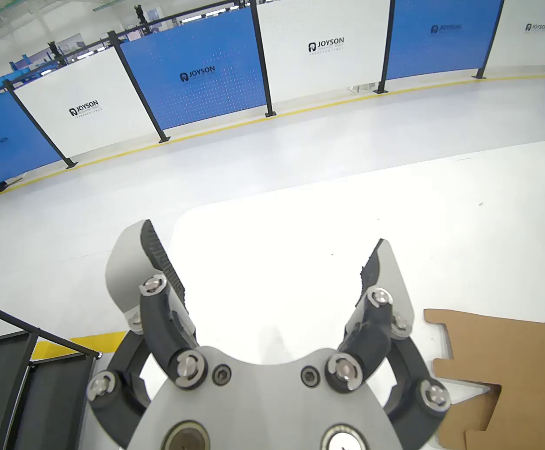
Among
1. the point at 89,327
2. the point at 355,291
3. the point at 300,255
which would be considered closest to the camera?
the point at 355,291

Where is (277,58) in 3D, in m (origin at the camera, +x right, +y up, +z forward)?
(0.052, 1.758, 2.186)

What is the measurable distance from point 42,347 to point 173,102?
2.487m

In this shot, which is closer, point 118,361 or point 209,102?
point 118,361

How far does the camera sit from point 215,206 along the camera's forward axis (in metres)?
0.452

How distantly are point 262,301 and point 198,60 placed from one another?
265.5cm

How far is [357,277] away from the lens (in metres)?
0.294

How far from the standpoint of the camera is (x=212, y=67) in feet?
7.046

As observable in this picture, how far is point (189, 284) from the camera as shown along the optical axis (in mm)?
322

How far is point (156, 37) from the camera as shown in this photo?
1894 mm

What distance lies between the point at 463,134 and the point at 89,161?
13.782 feet

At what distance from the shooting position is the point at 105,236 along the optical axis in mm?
1552

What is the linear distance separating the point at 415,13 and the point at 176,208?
3.122m

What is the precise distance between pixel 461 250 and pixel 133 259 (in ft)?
1.302

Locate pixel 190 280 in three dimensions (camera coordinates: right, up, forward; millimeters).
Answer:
(-131, -89, 327)

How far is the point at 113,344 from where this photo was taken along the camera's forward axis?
1.007m

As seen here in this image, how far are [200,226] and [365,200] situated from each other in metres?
0.322

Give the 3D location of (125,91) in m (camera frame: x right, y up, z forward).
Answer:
(-1.613, 1.476, 2.164)

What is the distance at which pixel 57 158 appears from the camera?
2.458m

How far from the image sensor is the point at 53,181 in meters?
2.467

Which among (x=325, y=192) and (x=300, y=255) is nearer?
(x=300, y=255)

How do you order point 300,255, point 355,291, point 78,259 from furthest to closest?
1. point 78,259
2. point 300,255
3. point 355,291

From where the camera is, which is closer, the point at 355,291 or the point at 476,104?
the point at 355,291
